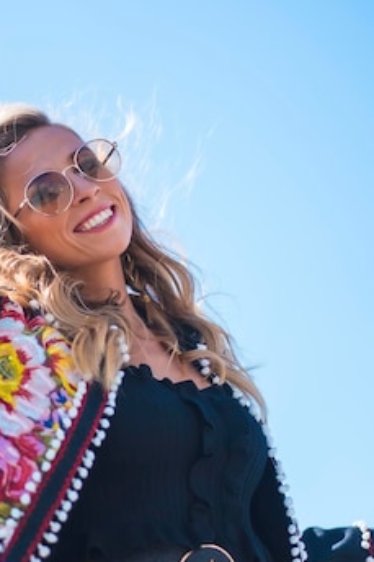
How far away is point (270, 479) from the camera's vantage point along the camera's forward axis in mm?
3031

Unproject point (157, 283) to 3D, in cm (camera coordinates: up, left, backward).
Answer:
(-1, 8, -345)

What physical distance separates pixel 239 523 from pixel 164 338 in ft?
1.94

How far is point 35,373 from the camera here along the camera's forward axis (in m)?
2.69

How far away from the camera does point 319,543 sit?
3212 mm

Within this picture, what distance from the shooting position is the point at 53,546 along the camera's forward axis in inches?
101

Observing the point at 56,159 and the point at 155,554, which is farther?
the point at 56,159

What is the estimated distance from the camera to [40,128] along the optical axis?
10.8ft

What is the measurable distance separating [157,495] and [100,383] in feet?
0.89

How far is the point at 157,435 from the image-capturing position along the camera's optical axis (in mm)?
2708

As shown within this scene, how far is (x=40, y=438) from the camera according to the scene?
2592 mm

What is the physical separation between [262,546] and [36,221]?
918 mm

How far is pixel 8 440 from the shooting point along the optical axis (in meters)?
2.56

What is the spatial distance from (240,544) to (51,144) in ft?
3.53

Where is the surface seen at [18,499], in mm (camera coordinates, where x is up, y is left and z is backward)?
(-415, 320, -2501)

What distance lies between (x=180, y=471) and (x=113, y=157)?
35.3 inches

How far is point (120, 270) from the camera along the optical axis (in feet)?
10.9

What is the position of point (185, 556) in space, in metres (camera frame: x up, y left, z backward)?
(-0.54, 0.00, -2.61)

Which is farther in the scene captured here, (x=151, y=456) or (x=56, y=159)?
(x=56, y=159)

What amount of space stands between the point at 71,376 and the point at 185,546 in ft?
1.39

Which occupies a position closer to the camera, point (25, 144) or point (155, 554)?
point (155, 554)
